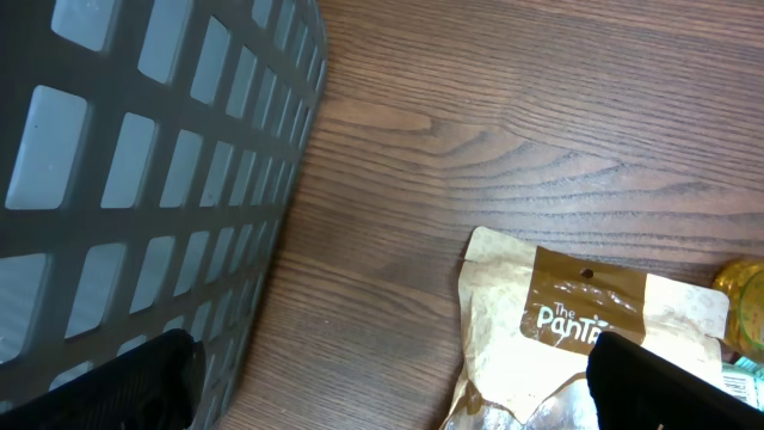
Is the yellow liquid bottle at (738, 281) positioned to the left or right of the gripper in this frame?
=> right
How far does the TCP still need to travel forward to reach the level of the yellow liquid bottle at (738, 281)? Report lengths in mm. Leave out the unit.
=> 120
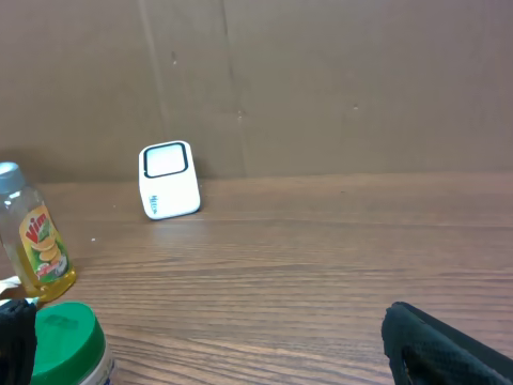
Is the green-lidded jar at (75, 362) positioned to the left or right of the gripper in this frame?
=> left
How far does the TCP still need to travel forward to reach the level of the green-lidded jar at (75, 362)? Report lengths in mm. Leave out the unit.
=> 86
